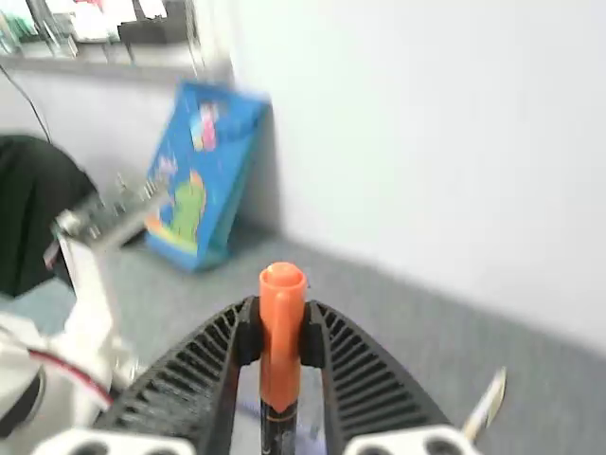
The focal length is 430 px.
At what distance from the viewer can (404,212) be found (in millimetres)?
563

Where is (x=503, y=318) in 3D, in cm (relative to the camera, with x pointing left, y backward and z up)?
(-22.6, -50.6, -10.6)

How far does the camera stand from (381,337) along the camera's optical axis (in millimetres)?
492

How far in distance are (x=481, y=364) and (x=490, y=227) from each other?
154 millimetres

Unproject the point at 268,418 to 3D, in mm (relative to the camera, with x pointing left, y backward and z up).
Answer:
(13, -129, -57)

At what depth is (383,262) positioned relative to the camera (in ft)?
2.017

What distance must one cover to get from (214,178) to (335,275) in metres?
0.233

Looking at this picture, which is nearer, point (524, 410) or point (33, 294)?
point (524, 410)

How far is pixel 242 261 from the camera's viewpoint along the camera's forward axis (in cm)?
64.2

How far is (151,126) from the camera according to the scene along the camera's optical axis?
2.665ft

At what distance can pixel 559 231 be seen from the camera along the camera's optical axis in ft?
1.481

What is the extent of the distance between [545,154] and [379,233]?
23.8cm

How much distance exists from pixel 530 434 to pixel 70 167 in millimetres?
853

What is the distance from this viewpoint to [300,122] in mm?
609

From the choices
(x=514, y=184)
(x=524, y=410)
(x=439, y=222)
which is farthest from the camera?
(x=439, y=222)

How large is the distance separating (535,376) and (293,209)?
0.410 m

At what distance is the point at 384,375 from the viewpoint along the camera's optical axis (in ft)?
0.298

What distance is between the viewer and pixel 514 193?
466 mm

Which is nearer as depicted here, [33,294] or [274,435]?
[274,435]

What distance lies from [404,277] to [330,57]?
30.2 cm

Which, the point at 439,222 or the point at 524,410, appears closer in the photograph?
the point at 524,410

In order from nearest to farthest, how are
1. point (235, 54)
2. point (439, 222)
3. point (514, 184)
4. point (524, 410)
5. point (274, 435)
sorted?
point (274, 435) → point (524, 410) → point (514, 184) → point (439, 222) → point (235, 54)

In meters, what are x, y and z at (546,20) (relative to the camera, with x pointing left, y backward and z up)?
(-0.211, -0.383, 0.187)
